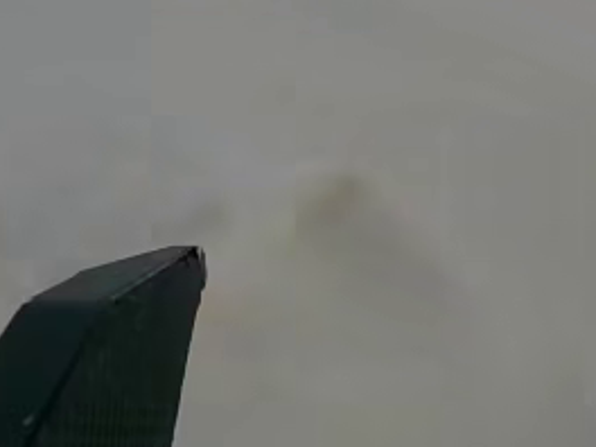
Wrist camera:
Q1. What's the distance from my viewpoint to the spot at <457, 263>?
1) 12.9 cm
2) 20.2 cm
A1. 2

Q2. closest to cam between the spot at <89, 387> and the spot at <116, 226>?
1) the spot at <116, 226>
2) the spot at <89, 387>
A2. 2

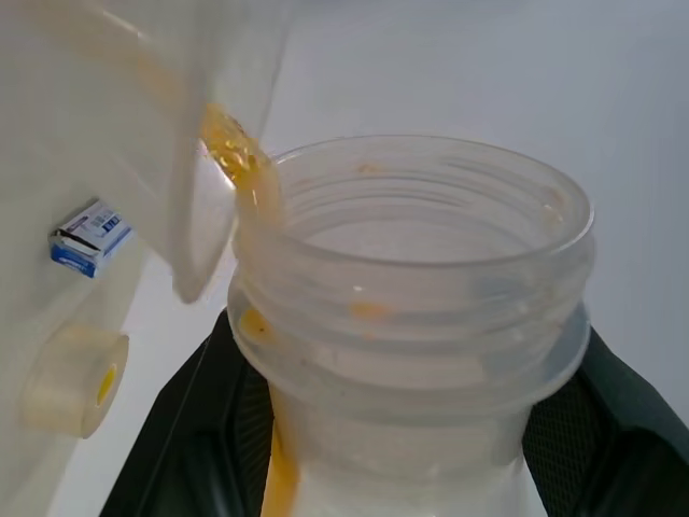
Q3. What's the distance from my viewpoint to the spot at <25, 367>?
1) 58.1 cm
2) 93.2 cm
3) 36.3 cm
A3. 3

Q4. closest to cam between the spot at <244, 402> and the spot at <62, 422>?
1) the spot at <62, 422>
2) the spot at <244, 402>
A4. 2

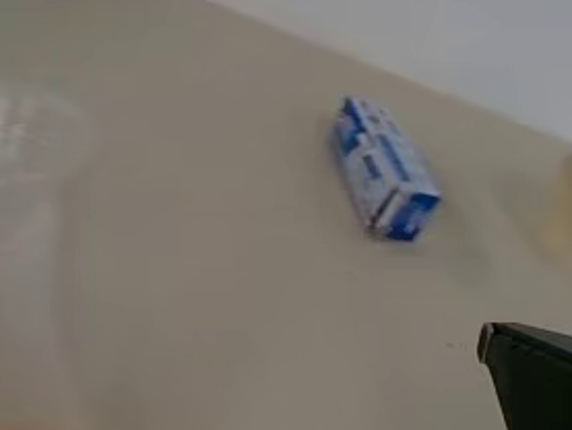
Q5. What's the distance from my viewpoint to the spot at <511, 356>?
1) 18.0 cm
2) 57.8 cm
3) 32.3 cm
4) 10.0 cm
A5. 4

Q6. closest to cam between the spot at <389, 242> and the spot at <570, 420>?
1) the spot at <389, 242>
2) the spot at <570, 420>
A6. 2

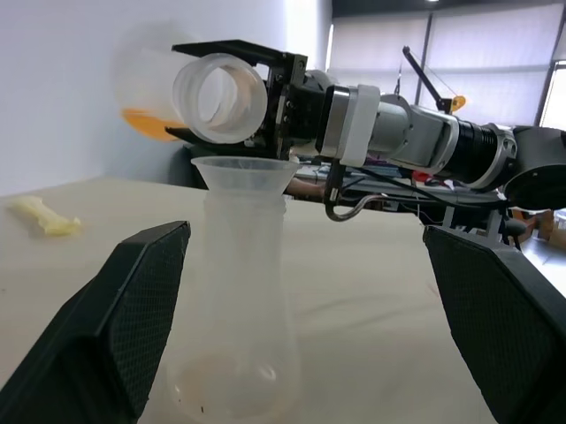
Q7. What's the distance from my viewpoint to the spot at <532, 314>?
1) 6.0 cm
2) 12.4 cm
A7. 1

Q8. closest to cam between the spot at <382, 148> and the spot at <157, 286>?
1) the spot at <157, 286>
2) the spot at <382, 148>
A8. 1

